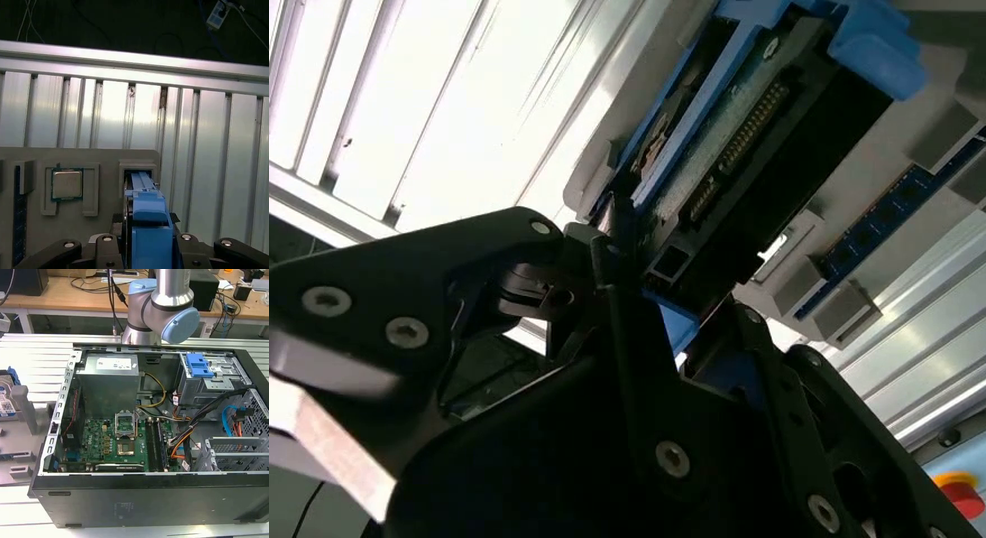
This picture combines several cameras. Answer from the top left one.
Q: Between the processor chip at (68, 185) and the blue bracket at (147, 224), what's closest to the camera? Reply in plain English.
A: The closer one is the blue bracket.
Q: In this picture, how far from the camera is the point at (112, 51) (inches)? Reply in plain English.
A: I'd estimate 10.7 inches.
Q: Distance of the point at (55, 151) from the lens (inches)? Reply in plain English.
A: It's roughly 10.1 inches from the lens.
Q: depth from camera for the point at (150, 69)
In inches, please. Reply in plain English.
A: 11.1 inches, roughly.
